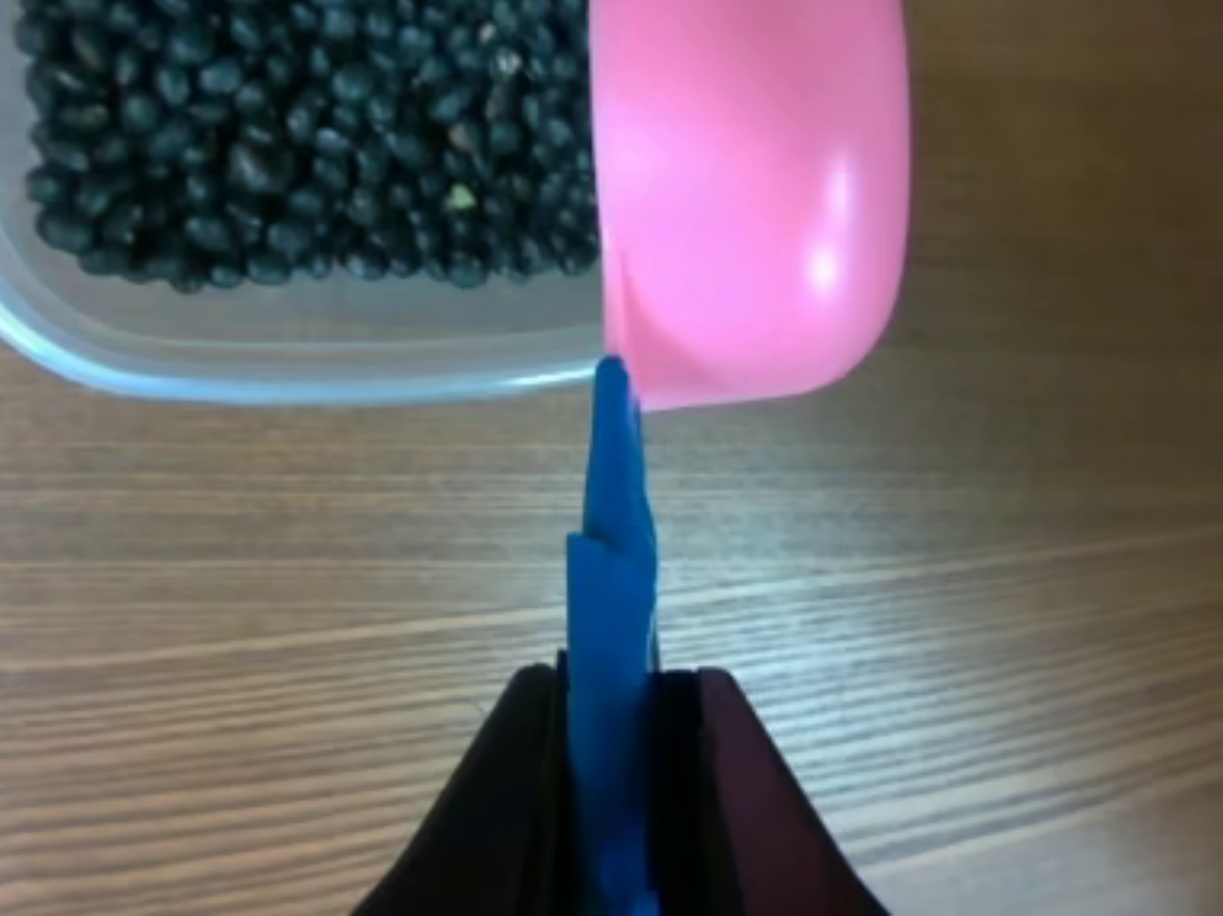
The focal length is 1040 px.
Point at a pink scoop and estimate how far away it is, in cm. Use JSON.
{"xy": [750, 81], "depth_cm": 12.2}
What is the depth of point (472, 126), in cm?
23.3
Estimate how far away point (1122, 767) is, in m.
0.460
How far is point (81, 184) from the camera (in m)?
0.203
